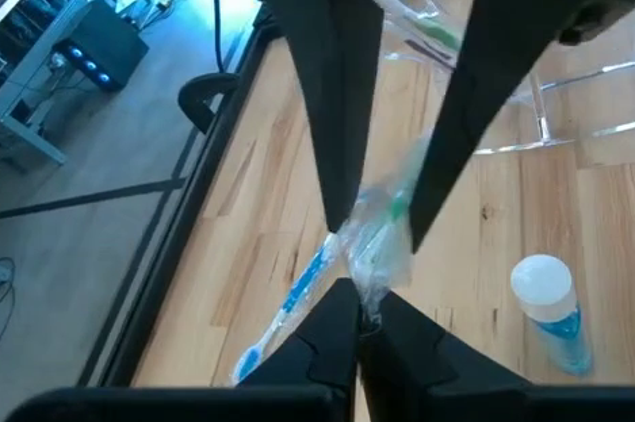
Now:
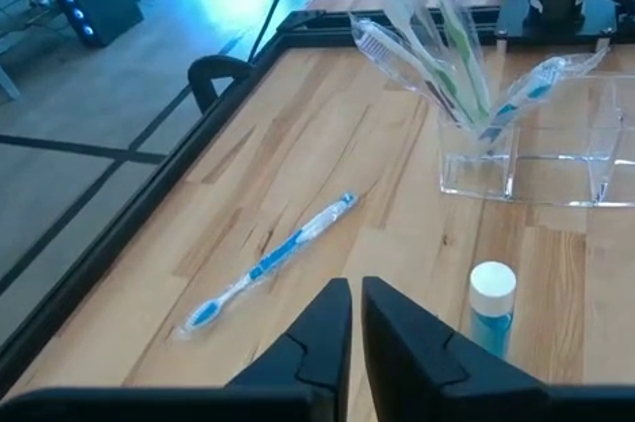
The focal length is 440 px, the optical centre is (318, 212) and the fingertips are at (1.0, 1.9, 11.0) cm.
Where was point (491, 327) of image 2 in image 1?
[557, 334]
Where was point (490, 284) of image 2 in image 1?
[539, 288]
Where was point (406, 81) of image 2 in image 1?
[385, 49]
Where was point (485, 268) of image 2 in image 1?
[528, 266]
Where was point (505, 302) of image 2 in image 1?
[565, 303]
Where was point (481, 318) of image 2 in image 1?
[539, 324]
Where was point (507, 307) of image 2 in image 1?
[570, 307]
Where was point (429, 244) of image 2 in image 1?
[467, 223]
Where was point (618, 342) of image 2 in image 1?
out of view
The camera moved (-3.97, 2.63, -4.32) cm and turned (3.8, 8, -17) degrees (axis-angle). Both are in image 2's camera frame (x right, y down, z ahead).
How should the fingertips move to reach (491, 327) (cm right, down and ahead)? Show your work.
In image 1: (557, 334)
Lens distortion: small
Without the rotation = (557, 334) rotated by (-3.8, -8, 17) degrees = (441, 412)
Disparity in y = 412 − 327 = 85 px
Pixels from centre = 412 − 212 = 200 px
Depth = (focal length × move down − pixels from centre × move ahead) ÷ disparity = (440 × 2.63 − 200 × (-4.32)) ÷ 85 = (1157.2 − (-864)) ÷ 85 = 2021.2 ÷ 85 = 23.8 cm
Right of the camera = (x − centre x) × depth ÷ focal length = (491 − 318) × 23.8 ÷ 440 = 9.4 cm
Down from the camera = (y − centre y) × depth ÷ focal length = (327 − 212) × 23.8 ÷ 440 = 6.2 cm
From the fingertips = (right, down, depth) − fingertips = (9.4, 6.2, 23.8) − (1.0, 1.9, 11.0) = (8.4, 4.3, 12.8) cm
Would the fingertips close on that exact spot? no
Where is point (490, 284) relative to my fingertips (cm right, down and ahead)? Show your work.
In image 1: (539, 288)
Lens distortion: small
Without the rotation = (539, 288) rotated by (-3.8, -8, 17) degrees = (436, 364)
Disparity in y = 364 − 284 = 80 px
Pixels from centre = 364 − 212 = 152 px
Depth = (focal length × move down − pixels from centre × move ahead) ÷ disparity = (440 × 2.63 − 152 × (-4.32)) ÷ 80 = (1157.2 − (-656.64)) ÷ 80 = 1813.84 ÷ 80 = 22.7 cm
Right of the camera = (x − centre x) × depth ÷ focal length = (490 − 318) × 22.7 ÷ 440 = 8.9 cm
Down from the camera = (y − centre y) × depth ÷ focal length = (284 − 212) × 22.7 ÷ 440 = 3.7 cm
From the fingertips = (right, down, depth) − fingertips = (8.9, 3.7, 22.7) − (1.0, 1.9, 11.0) = (7.9, 1.8, 11.7) cm
Would the fingertips close on that exact spot? no
